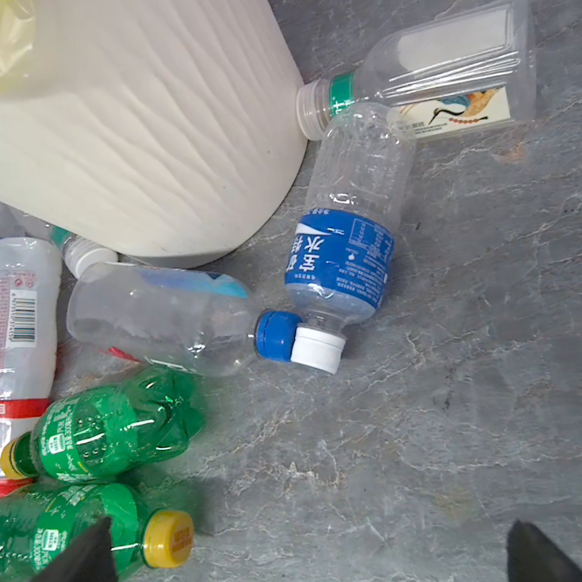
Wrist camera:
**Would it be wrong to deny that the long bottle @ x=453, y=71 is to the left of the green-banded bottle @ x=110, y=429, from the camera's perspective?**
no

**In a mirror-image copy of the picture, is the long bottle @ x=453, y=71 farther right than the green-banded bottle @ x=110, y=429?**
no

